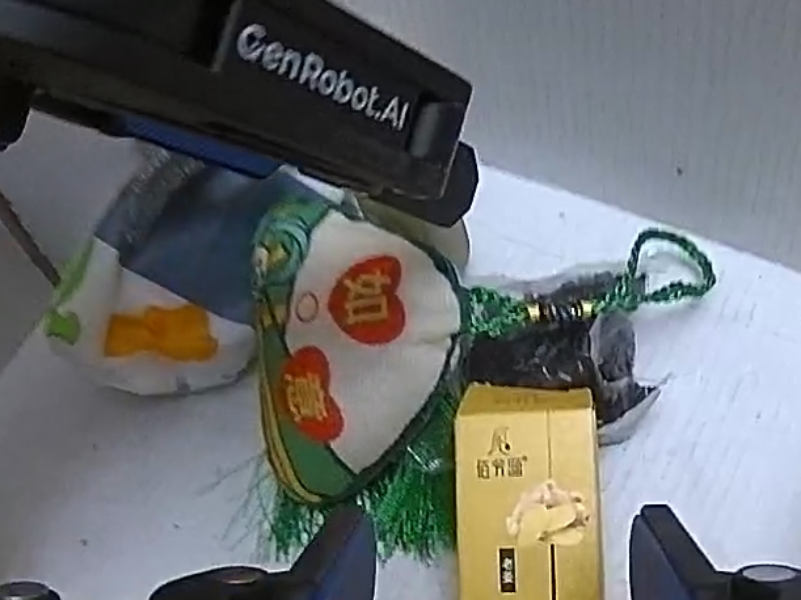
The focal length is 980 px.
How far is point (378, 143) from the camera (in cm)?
11.3
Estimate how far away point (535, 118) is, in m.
0.282
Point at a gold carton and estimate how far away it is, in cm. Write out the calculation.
Location: (523, 447)
Endpoints: (458, 558), (602, 555)
Apparent size = √((602 - 458)² + (558 - 555)²) = 144 px
True size ≈ 3.1 cm
Distance from the camera = focal length × true size / apparent size = 980 × 3.1 / 144 = 21.1 cm
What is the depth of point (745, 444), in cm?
25.2
